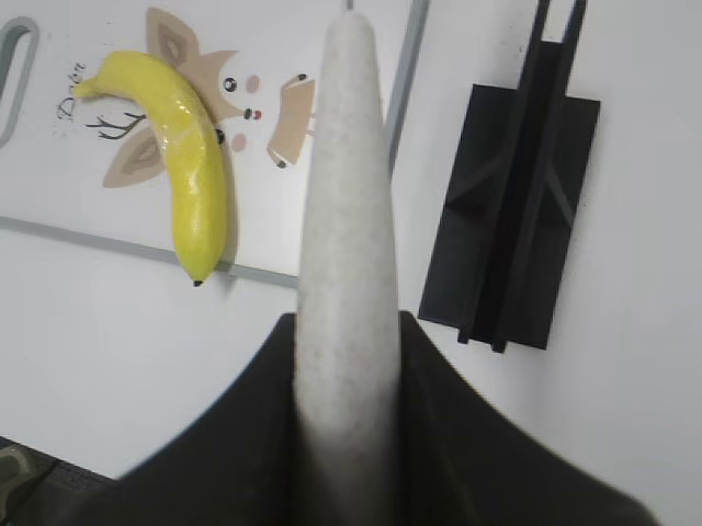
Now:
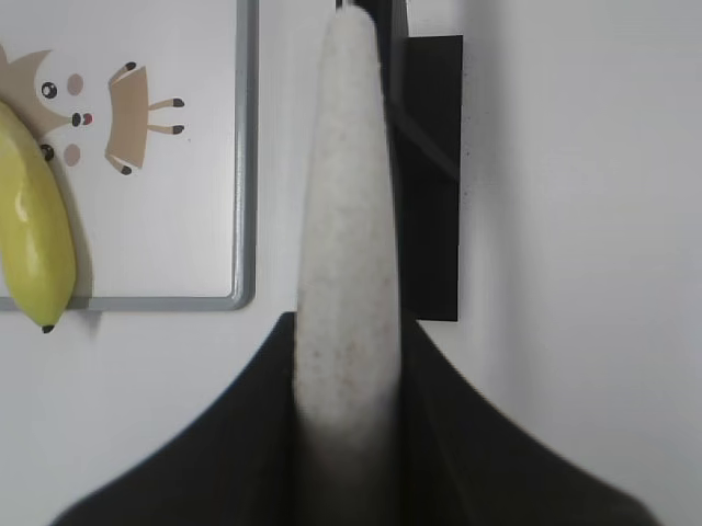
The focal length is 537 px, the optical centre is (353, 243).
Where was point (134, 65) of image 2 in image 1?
[305, 77]
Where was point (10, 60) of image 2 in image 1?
[201, 53]
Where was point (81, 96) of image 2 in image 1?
[256, 95]
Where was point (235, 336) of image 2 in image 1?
hidden
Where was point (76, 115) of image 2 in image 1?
[248, 110]
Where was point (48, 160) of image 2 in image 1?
[219, 143]
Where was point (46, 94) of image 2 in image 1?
[227, 88]
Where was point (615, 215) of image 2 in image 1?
out of view
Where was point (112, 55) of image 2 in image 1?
[288, 64]
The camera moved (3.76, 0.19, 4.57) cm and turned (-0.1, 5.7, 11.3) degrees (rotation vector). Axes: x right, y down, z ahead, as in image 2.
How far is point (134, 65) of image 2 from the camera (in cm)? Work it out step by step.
Match in image 1: (305, 77)
Lens distortion: small
With the camera's turn undone = (305, 77) rotated by (0.1, -5.7, -11.3) degrees = (218, 91)
Shift in x = 218 - 134 = 84 px
Pixels from centre = 218 - 353 = -135 px
Depth = (focal length * move right - pixels from centre * move ahead) / shift = (537 * 3.76 - (-135) * 4.57) / 84 = (2019.12 - (-616.95)) / 84 = 2636.07 / 84 = 31.4 cm
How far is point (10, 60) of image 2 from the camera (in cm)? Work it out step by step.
Match in image 1: (201, 53)
Lens distortion: small
With the camera's turn undone = (201, 53) rotated by (0.1, -5.7, -11.3) degrees = (105, 85)
Shift in x = 105 - 10 = 95 px
Pixels from centre = 105 - 353 = -248 px
Depth = (focal length * move right - pixels from centre * move ahead) / shift = (537 * 3.76 - (-248) * 4.57) / 95 = (2019.12 - (-1133.36)) / 95 = 3152.48 / 95 = 33.2 cm
